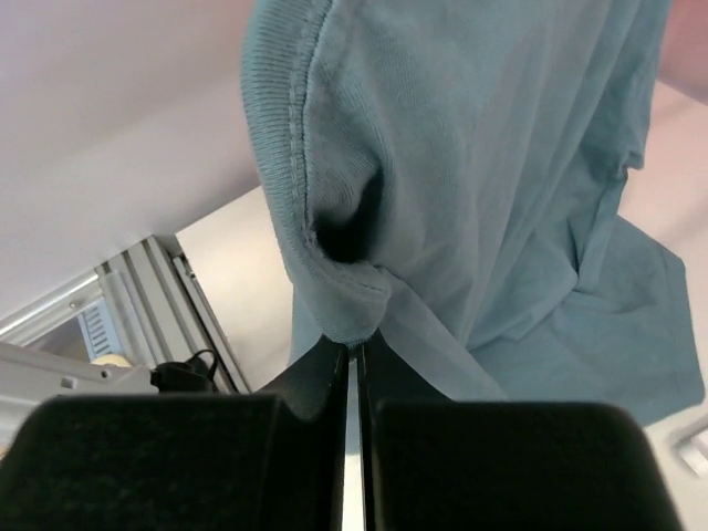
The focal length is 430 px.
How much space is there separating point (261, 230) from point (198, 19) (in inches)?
9.95

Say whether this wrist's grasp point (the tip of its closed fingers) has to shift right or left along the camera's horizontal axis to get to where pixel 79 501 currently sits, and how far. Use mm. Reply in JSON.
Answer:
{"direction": "left", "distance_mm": 18}

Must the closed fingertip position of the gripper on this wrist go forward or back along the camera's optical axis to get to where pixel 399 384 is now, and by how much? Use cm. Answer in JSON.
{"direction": "back", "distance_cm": 6.3}

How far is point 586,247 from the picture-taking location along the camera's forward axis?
47.0cm

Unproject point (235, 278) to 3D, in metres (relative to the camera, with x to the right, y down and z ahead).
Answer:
(-0.157, 0.012, 0.549)

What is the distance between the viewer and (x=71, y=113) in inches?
17.20

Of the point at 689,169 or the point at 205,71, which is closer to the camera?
the point at 205,71

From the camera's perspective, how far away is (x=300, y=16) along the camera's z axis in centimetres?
7.8

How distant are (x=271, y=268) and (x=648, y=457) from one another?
53.4 centimetres

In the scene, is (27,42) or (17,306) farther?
(17,306)

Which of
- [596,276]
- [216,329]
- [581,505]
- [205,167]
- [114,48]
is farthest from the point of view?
[205,167]

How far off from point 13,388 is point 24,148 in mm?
311

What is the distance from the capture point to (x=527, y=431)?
0.107ft

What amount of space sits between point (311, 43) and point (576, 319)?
45.6 cm

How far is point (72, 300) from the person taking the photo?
55.9 cm

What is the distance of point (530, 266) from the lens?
46.3cm

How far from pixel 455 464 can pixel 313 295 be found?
0.072 meters

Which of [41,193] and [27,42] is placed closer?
[27,42]

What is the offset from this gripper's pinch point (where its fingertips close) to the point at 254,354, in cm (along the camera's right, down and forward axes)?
(-11.7, 8.1, 34.0)

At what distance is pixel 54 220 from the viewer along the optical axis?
19.84 inches

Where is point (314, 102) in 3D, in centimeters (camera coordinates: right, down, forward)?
(-0.9, -3.2, 8.3)

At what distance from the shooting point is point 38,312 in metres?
0.549

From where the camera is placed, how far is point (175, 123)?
0.508 meters

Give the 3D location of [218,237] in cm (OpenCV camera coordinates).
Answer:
(-19.1, -4.2, 58.8)

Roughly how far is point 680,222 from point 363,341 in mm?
543

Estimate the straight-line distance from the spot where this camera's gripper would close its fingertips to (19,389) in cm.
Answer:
21.6

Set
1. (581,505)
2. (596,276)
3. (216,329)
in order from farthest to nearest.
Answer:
1. (216,329)
2. (596,276)
3. (581,505)
